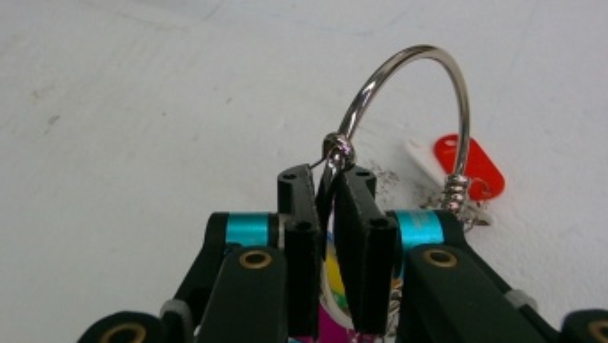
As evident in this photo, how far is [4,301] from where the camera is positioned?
20.7 centimetres

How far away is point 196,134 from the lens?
0.241m

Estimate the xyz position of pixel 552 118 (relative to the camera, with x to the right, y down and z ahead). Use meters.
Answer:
(0.133, -0.029, 0.216)

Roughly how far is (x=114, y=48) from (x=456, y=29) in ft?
0.791

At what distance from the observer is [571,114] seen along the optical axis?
216mm

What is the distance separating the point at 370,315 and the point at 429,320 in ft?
0.081

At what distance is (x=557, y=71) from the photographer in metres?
0.229

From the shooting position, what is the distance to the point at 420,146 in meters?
0.218

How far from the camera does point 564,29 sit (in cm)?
24.1

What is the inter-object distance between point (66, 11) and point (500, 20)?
1.078ft

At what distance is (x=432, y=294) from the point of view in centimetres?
6.2

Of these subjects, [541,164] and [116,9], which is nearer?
[541,164]

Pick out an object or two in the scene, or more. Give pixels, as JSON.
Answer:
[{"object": "key ring", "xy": [413, 103]}]

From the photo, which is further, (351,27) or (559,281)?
(351,27)

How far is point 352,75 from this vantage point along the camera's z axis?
0.807 ft

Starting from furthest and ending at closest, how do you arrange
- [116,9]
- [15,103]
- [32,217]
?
[116,9] → [15,103] → [32,217]

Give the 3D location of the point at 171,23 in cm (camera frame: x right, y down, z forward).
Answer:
(-10.0, -11.1, 28.9)

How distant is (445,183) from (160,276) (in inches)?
6.20
